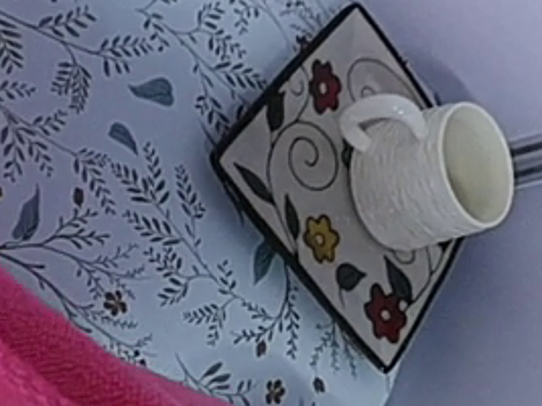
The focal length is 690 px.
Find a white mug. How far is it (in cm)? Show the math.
Position in the image: (431, 167)
Edges: (413, 102), (447, 238)
Span in the image = √((447 − 413)² + (238 − 102)²) = 140 px
Physical span ≈ 9.9 cm
Depth = focal length × physical span / span in the image = 690 × 9.9 / 140 = 48.8 cm
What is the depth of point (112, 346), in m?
0.367
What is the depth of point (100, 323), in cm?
36.6
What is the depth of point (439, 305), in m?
0.578
